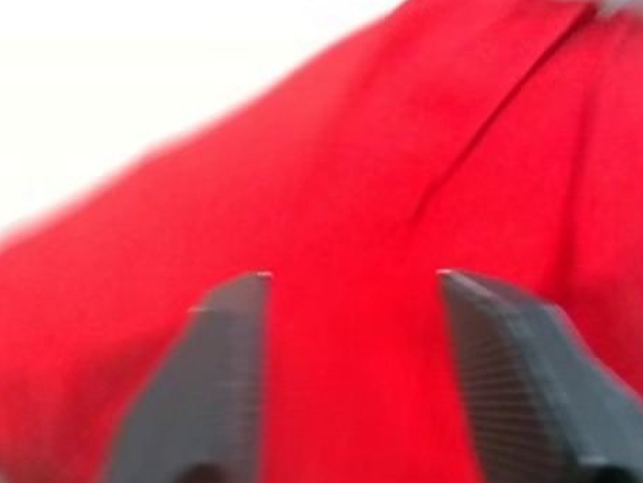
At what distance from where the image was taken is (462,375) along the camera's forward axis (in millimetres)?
90

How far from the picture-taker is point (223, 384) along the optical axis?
64mm

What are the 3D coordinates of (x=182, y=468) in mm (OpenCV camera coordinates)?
(-14, 23, 56)

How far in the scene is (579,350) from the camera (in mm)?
68

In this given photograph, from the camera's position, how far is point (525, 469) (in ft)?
0.216

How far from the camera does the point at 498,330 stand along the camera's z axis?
0.242 feet

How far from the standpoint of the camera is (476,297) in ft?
0.270

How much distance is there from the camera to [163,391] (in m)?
0.064

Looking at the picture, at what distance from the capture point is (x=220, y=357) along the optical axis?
0.221 feet

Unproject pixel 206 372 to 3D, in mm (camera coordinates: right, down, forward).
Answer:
(-14, 15, 65)

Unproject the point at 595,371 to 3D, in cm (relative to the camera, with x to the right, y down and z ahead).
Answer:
(3.1, 1.5, 6.6)

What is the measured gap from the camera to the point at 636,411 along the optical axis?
0.203 feet
